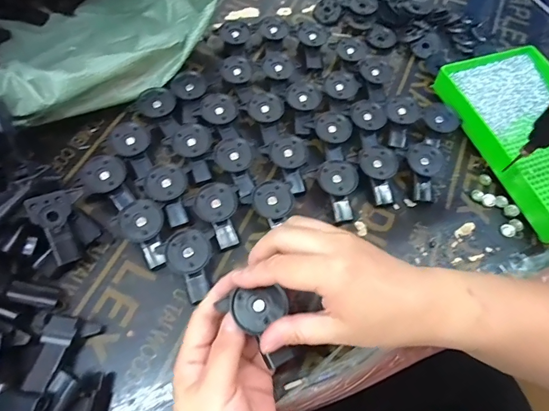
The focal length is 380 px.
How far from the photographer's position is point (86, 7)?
536 mm

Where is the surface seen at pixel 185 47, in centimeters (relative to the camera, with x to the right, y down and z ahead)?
(-10.3, -18.3, 43.8)

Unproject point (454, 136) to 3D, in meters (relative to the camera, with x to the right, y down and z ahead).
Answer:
(0.228, -0.087, 0.482)

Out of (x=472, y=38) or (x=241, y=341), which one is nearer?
(x=241, y=341)

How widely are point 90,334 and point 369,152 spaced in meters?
0.34

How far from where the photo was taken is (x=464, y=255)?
0.41 m

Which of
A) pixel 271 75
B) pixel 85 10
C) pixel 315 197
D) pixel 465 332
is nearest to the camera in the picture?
pixel 465 332

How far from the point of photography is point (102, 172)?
394mm

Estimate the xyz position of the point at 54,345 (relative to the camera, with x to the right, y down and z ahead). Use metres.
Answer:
(-0.192, 0.122, 0.332)

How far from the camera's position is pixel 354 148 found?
1.505ft

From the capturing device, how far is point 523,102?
0.49 m

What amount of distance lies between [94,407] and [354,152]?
365 millimetres

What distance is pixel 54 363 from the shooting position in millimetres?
320

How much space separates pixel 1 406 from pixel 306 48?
499 mm

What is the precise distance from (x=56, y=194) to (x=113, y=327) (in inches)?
5.21

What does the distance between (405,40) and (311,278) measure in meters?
0.44

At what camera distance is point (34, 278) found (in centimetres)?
35.7

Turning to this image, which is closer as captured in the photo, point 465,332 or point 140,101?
point 465,332

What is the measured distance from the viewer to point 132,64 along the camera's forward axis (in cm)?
41.8

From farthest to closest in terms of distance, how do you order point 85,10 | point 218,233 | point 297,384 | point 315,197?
point 85,10 > point 315,197 > point 218,233 > point 297,384

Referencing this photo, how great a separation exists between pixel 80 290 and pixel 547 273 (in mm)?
475

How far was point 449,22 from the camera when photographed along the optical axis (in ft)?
1.84
